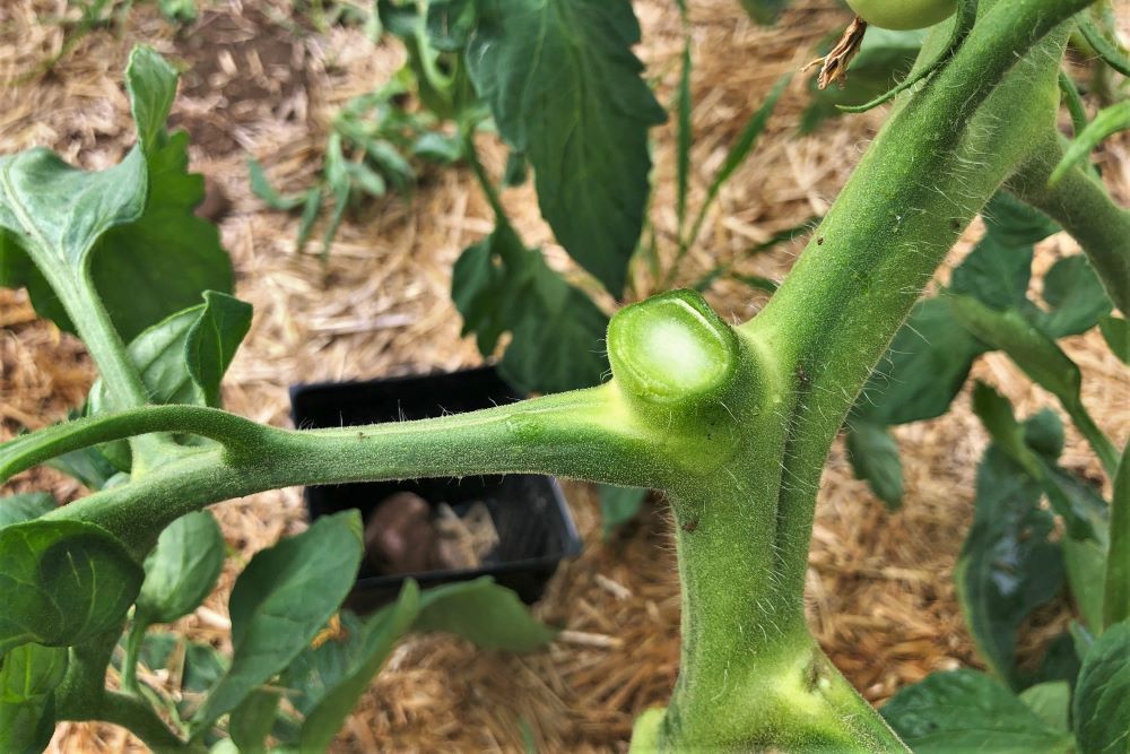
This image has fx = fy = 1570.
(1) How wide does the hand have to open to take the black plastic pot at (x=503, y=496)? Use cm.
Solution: 11cm
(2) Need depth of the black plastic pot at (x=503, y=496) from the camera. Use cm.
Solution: 57cm
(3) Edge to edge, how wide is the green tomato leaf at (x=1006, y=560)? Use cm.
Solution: 3cm
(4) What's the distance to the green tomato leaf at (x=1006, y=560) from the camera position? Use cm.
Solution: 46cm
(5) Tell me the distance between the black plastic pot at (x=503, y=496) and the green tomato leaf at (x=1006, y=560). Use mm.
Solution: 186mm
